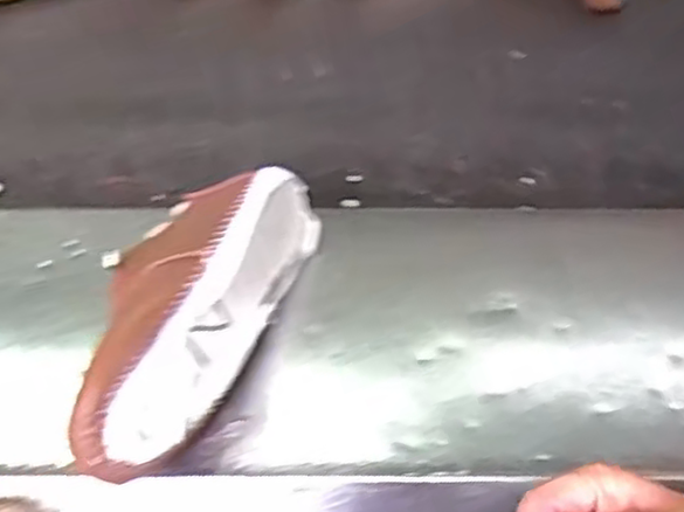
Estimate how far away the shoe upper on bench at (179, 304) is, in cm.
46.9
